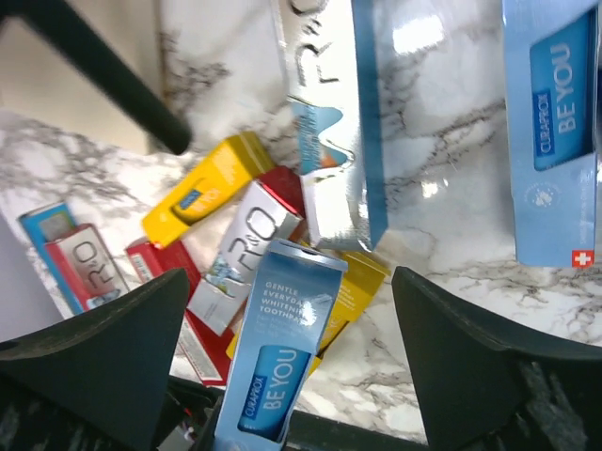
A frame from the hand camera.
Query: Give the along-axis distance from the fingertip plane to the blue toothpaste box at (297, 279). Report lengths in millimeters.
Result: 6 millimeters
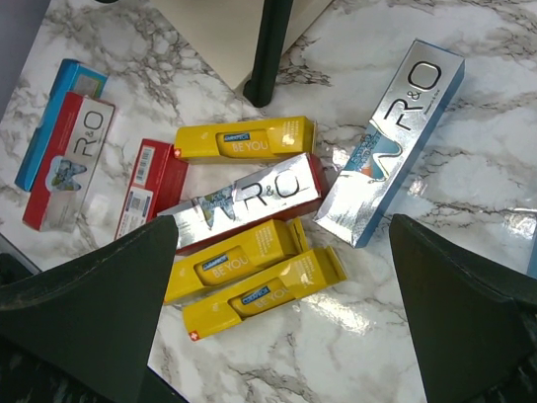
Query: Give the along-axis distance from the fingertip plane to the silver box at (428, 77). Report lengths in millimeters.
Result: 192 millimeters
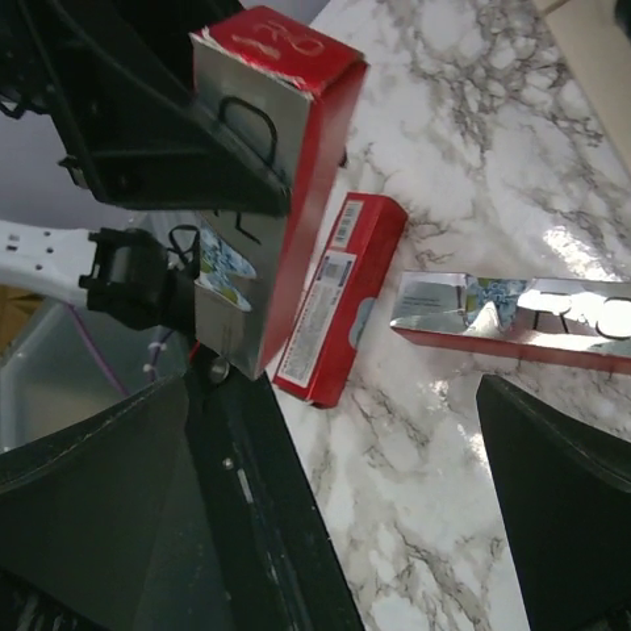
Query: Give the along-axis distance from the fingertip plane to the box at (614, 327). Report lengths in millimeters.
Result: 106 millimeters
